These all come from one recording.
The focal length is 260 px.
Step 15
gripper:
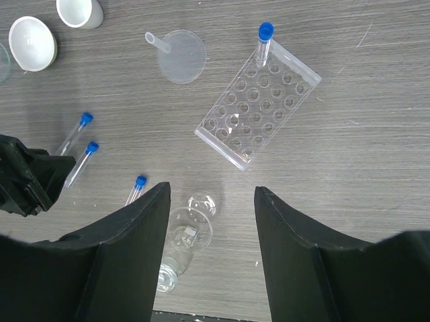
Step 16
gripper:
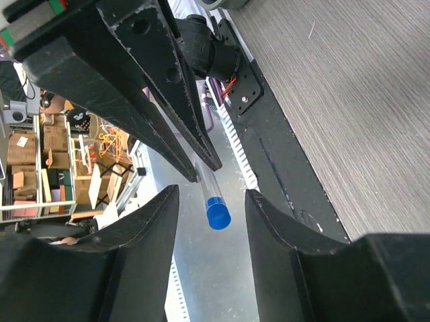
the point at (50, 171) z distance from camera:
3.536m.
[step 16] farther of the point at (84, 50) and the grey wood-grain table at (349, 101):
The grey wood-grain table at (349, 101).
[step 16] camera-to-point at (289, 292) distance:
0.065m.
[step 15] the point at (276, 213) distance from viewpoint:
0.100m.
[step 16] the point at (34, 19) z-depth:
0.099m.
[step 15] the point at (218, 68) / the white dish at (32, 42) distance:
0.248m.
